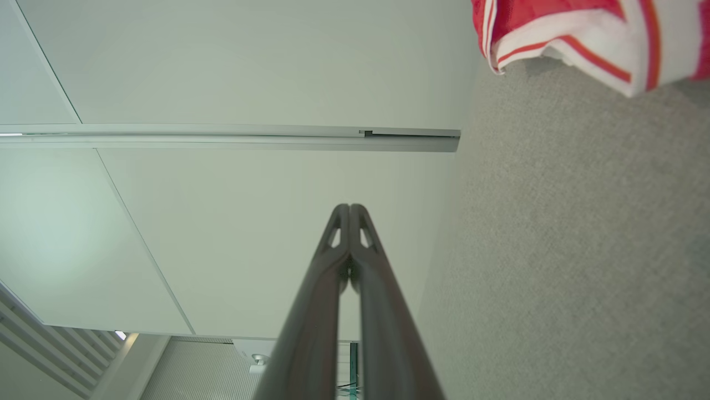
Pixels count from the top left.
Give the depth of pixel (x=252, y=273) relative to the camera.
about 102.5 cm
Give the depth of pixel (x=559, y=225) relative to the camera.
about 17.9 cm
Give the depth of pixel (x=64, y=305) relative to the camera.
about 113.1 cm
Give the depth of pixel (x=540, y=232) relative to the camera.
about 19.9 cm
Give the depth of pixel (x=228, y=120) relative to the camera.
about 69.2 cm
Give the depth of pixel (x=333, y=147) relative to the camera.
about 72.8 cm
